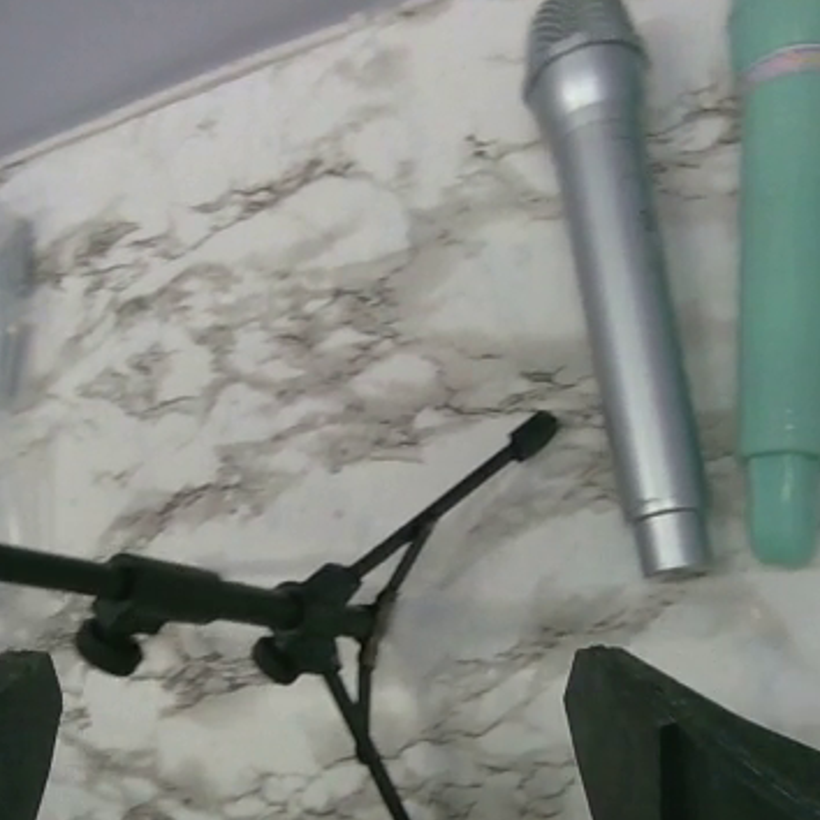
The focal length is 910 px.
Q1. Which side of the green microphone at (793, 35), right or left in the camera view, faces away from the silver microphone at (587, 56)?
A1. right

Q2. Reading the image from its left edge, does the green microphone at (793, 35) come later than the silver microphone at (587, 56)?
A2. yes

